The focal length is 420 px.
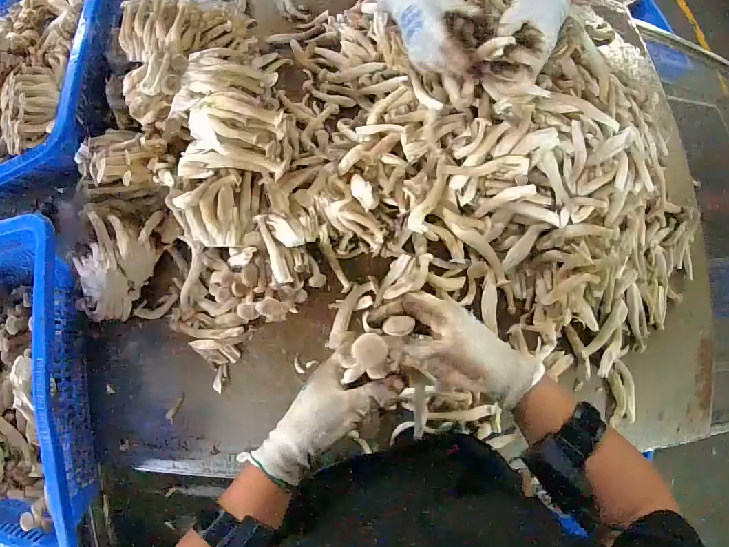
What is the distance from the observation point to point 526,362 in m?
0.339

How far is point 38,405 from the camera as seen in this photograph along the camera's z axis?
0.372m

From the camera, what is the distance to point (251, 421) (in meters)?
0.534

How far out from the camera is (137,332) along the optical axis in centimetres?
55.2

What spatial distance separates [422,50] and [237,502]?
53.6cm

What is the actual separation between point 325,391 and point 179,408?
29.3cm

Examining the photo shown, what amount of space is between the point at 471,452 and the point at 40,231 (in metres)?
0.609

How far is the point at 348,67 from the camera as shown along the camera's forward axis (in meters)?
0.602

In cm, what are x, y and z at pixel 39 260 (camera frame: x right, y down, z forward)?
(-39.2, -3.0, 40.5)

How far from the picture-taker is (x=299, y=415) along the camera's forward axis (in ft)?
1.189

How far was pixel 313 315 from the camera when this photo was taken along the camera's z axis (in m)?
0.560

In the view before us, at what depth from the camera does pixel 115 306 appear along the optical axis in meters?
0.521

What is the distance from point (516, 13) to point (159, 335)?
637 mm

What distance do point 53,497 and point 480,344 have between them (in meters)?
0.511

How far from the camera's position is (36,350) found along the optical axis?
38.7 centimetres

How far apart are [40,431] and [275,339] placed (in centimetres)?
33.4

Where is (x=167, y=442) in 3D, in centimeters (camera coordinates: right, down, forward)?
(-28.6, 24.1, 53.0)

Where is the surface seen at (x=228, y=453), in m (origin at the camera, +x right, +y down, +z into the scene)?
(-0.188, 0.248, 0.528)
